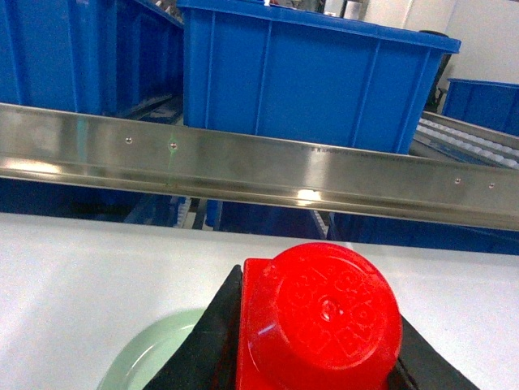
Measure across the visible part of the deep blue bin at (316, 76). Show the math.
Physical size ~ 32.1 cm
Endpoints: (184, 59), (428, 91)
Size in the image = sqrt((428 - 184)**2 + (91 - 59)**2) = 246 px
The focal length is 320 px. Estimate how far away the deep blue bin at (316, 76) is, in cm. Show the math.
Distance from the camera = focal length * physical size / size in the image = 320 * 32.1 / 246 = 41.8 cm
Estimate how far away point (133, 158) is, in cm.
41.9
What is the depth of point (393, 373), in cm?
6.4
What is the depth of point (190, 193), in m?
0.450
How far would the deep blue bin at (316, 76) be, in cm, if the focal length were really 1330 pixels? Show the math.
Distance from the camera = focal length * physical size / size in the image = 1330 * 32.1 / 246 = 173.5 cm
